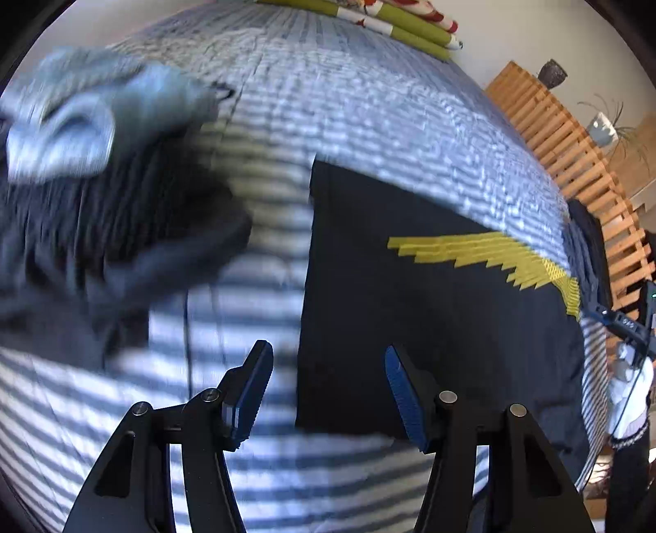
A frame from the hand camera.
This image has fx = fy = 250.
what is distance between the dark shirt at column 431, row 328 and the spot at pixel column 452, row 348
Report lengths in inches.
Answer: 1.0 inches.
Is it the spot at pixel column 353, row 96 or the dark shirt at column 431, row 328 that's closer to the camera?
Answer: The dark shirt at column 431, row 328.
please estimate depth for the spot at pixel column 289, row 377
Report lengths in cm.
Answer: 12.3 centimeters.
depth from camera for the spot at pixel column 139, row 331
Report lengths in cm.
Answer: 10.1 centimeters.
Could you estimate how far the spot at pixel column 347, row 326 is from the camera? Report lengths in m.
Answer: 0.145 meters.
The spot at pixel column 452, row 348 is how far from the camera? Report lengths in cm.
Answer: 16.8 centimeters.
